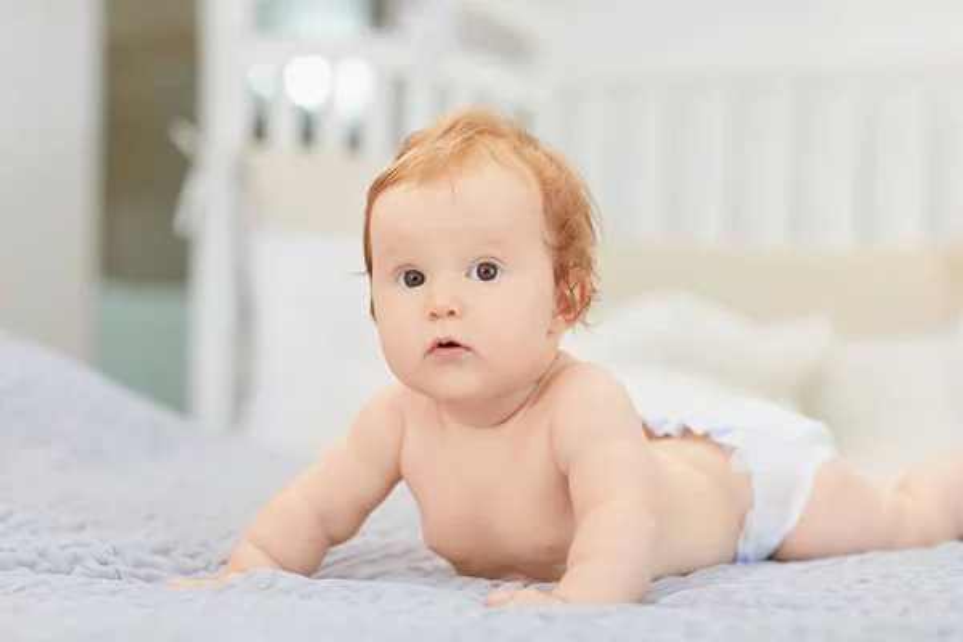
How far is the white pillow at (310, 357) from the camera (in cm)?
210.8
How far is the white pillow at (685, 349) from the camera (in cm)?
203.8
